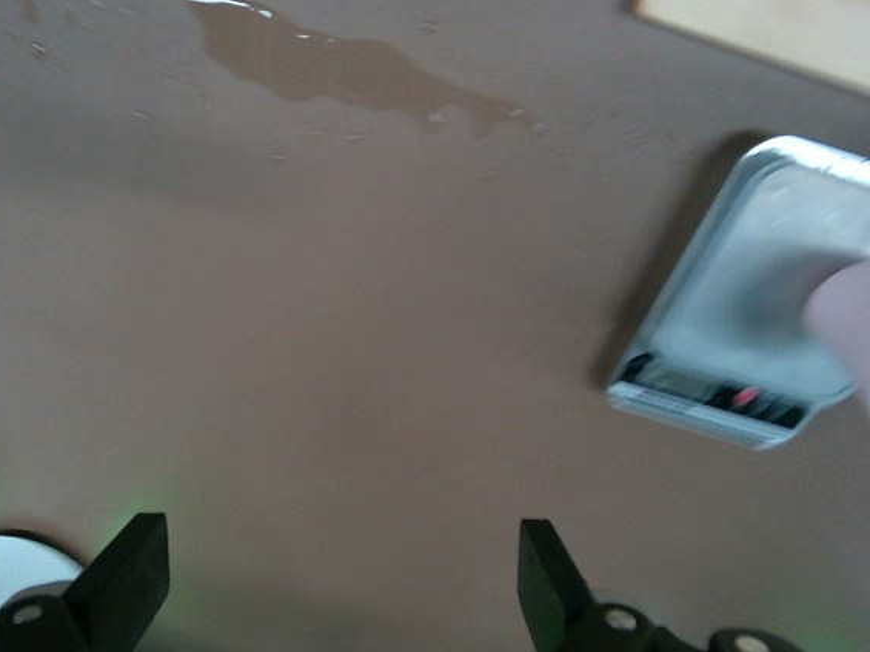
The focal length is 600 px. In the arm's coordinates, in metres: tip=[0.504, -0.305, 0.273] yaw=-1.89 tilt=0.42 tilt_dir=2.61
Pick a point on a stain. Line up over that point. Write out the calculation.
Stain: at (301, 63)
Going straight down, the gripper lands at: (403, 221)
Error right in the image ≈ -0.063 m
Error up in the image ≈ 0.100 m
Image right, in the arm's axes = (cos(yaw), sin(yaw)) = (cos(-1.89), sin(-1.89)) = (-0.314, -0.949)
Image up, in the arm's axes = (-sin(yaw), cos(yaw)) = (0.949, -0.314)
Move = error right × image right + error up × image up = -0.063 × (-0.314, -0.949) + 0.100 × (0.949, -0.314) = (0.115, 0.028) m
New position = tip + move = (0.504, -0.305) + (0.115, 0.028) = (0.619, -0.277) m
Distance to move = √(0.115² + 0.028²) = 0.118 m
Lined up already (within 0.02 m)? 0.118 ≥ 0.02, so no
